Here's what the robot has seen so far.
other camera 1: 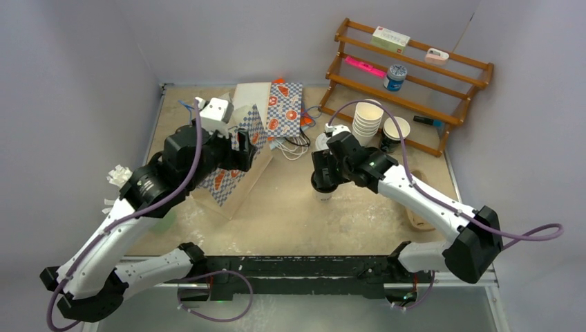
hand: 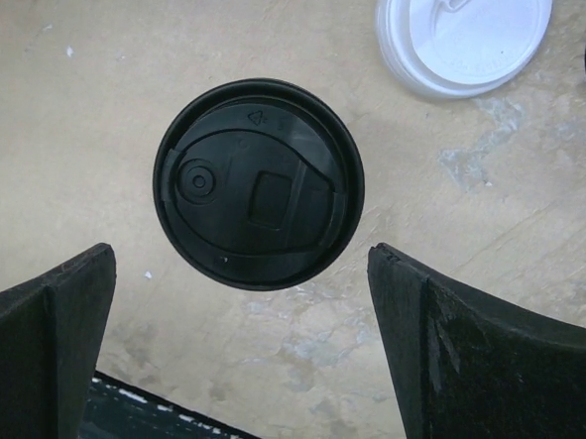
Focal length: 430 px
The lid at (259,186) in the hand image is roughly 0.084 meters across.
